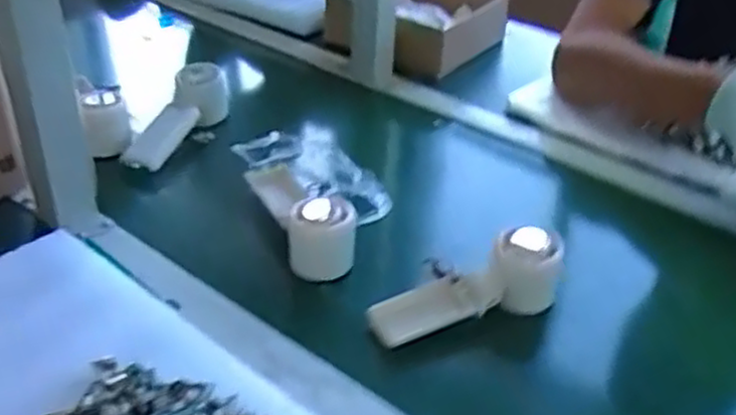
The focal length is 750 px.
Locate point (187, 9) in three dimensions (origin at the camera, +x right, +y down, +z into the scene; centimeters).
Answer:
(-28.5, -31.2, 118.4)

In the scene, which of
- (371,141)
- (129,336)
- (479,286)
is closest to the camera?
(129,336)

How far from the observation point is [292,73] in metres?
1.154

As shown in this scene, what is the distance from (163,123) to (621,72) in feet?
1.705

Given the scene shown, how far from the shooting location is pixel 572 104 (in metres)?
0.925

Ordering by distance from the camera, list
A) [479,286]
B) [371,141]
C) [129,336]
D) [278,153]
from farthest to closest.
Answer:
[371,141] > [278,153] > [479,286] > [129,336]

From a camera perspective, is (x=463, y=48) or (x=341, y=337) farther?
(x=463, y=48)

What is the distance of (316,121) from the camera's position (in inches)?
48.44

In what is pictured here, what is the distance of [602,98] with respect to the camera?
2.944 feet

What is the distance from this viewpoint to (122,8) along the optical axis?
1.448 metres

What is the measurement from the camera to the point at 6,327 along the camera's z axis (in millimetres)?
539

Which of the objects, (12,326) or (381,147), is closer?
(12,326)

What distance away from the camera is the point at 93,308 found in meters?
0.557

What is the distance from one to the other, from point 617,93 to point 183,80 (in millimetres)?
508

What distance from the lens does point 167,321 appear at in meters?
0.540

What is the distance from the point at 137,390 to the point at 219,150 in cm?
42.3

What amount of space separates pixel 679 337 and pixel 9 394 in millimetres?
686

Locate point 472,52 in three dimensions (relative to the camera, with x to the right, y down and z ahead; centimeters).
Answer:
(14.6, -21.7, 105.2)

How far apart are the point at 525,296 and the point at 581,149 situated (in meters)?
0.304

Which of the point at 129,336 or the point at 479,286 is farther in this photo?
the point at 479,286

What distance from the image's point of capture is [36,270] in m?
0.584

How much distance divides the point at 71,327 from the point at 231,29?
0.716 metres

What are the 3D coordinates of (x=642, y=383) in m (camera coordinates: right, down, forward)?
(0.316, 0.202, 0.862)
